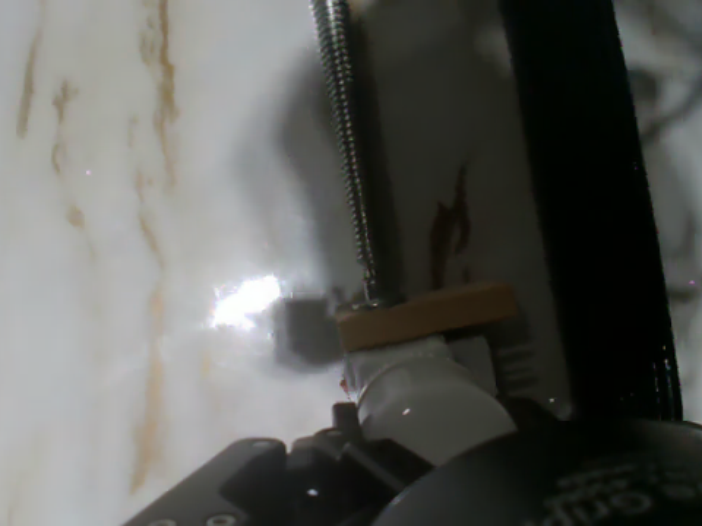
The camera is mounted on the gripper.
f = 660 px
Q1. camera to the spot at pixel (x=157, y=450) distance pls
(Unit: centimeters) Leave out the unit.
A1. 30.4

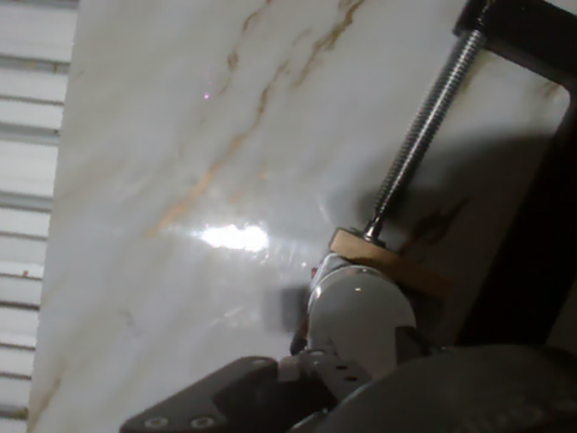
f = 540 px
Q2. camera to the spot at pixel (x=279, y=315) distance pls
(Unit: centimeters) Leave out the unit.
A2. 35.7

